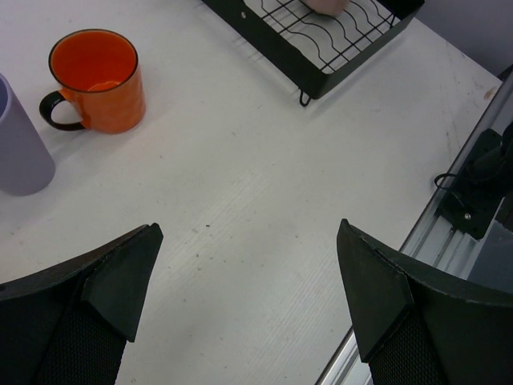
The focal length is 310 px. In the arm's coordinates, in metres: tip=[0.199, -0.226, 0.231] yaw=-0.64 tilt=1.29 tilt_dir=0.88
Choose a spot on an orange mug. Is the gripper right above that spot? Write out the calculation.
Orange mug: pixel (93, 63)
Spot straight below the gripper: (217, 301)
Offset right in the picture: about -0.167 m
Offset up in the picture: about 0.257 m
Picture right, in the arm's axes = (cos(yaw), sin(yaw)) = (cos(-0.64), sin(-0.64)) = (0.802, -0.597)
Picture up, in the arm's axes = (-sin(yaw), cos(yaw)) = (0.597, 0.802)
Move = offset right * picture right + offset up * picture up = -0.167 * (0.802, -0.597) + 0.257 * (0.597, 0.802) = (0.019, 0.306) m
Goal = tip + move = (0.199, -0.226) + (0.019, 0.306) = (0.218, 0.080) m
Distance to move = sqrt(0.019^2 + 0.306^2) = 0.307 m
Lined up (within 0.02 m)? 0.307 >= 0.02, so no
